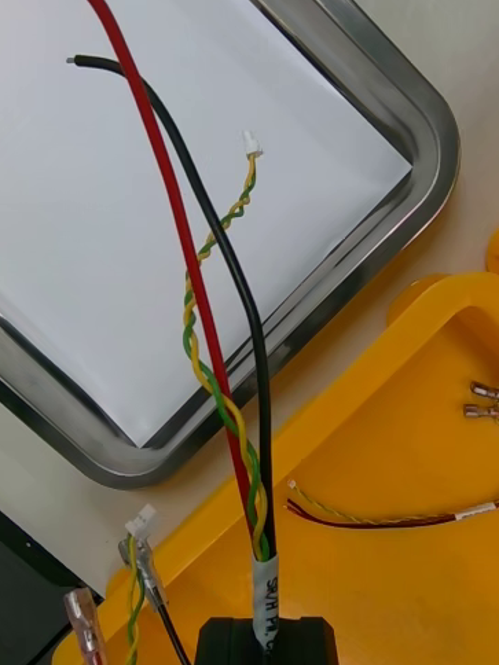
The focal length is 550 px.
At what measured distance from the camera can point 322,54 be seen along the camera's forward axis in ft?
0.866

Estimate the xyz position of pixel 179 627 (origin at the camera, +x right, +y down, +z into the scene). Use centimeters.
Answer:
(-4.6, 19.2, 34.1)

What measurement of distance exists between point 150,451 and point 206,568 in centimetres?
9.0

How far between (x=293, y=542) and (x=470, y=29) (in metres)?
0.289

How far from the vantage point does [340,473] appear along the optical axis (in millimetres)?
309

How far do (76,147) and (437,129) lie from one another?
0.588 feet

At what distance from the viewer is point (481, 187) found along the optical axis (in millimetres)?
277

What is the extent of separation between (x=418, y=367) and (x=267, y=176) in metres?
0.129

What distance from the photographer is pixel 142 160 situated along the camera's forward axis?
28.8 cm

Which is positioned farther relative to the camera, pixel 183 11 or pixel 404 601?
pixel 404 601

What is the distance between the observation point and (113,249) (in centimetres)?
29.8

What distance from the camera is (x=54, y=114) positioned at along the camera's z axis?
28.8 centimetres

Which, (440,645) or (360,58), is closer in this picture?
(360,58)

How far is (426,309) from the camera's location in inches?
8.80

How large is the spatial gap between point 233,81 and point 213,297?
0.352 ft

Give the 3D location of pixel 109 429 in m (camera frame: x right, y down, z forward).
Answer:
(-0.080, 0.056, 0.312)

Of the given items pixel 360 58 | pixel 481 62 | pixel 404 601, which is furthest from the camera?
pixel 404 601

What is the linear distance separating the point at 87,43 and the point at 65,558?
0.300 metres

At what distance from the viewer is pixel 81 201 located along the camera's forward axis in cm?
29.5

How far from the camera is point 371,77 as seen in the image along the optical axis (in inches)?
9.86

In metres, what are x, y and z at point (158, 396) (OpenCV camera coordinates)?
(-0.052, 0.037, 0.310)

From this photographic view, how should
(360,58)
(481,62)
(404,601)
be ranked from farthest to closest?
(404,601) > (481,62) > (360,58)
